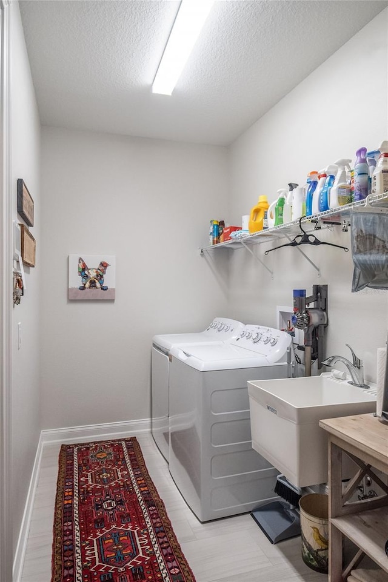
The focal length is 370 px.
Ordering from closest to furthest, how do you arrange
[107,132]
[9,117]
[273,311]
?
[9,117] → [273,311] → [107,132]

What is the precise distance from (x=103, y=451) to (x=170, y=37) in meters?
2.89

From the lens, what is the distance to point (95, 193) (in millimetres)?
3258

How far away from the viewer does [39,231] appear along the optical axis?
2.96 meters

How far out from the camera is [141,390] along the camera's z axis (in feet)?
11.1

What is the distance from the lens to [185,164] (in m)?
3.51

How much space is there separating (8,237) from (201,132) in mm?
2356

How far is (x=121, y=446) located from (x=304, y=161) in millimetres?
2595

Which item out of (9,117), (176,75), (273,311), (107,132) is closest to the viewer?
(9,117)

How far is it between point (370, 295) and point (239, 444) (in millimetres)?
1109

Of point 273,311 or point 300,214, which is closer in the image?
point 300,214

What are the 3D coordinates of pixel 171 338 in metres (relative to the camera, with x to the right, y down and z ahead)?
(-0.19, 0.40, 3.11)

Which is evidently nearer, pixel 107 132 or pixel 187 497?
pixel 187 497

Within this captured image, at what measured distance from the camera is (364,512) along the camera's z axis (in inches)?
58.6

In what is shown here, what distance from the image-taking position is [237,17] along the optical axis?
6.25 ft

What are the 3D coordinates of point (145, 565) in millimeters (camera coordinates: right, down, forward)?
(-227, 1281, 1720)

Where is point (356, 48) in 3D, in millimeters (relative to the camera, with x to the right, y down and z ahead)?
(880, -1311, 1997)

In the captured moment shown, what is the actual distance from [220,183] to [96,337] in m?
1.88

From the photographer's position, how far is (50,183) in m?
3.14

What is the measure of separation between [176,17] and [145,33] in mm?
238

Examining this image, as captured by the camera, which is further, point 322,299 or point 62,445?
point 62,445

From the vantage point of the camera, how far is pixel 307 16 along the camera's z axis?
1.91 m

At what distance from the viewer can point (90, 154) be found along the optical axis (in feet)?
10.6
